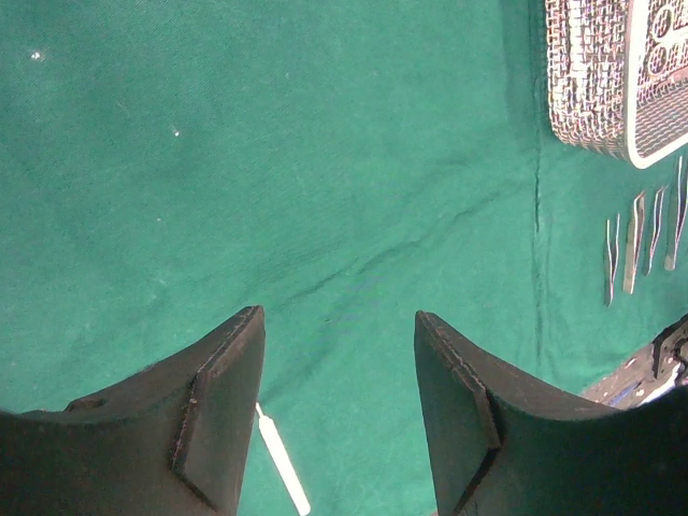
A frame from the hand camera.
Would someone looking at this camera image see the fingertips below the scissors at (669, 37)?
Yes.
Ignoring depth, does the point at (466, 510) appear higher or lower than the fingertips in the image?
Lower.
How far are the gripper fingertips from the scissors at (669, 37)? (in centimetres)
40.2 cm.
